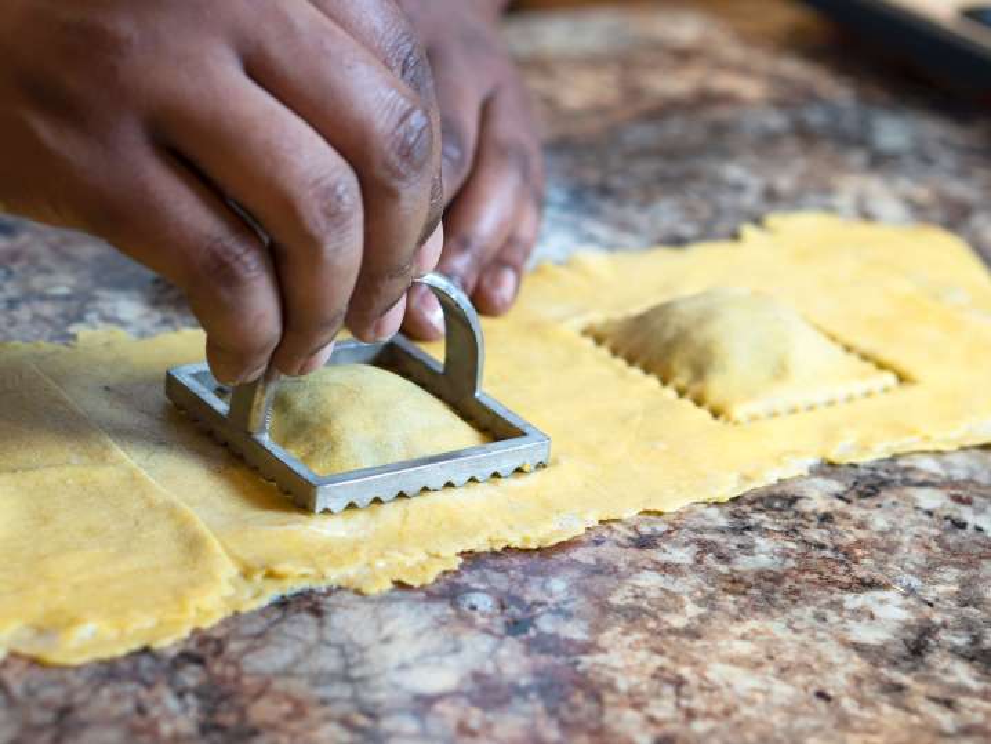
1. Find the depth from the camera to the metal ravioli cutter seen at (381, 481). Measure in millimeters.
463 mm
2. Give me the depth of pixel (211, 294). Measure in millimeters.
421 mm
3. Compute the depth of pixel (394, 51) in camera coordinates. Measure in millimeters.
443 mm
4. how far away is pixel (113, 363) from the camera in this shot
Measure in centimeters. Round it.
52 cm
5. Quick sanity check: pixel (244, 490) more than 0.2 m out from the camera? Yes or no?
yes
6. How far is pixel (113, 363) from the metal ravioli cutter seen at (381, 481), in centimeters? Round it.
9 cm
